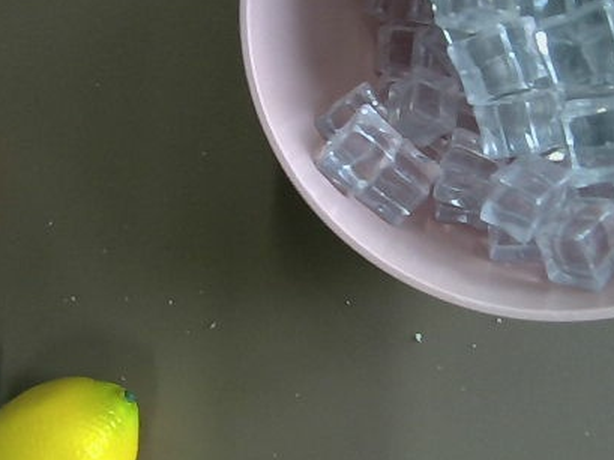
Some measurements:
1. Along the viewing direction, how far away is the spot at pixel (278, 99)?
about 24.2 cm
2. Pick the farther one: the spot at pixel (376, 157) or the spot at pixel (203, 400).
the spot at pixel (203, 400)
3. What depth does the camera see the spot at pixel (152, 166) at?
about 34.3 cm
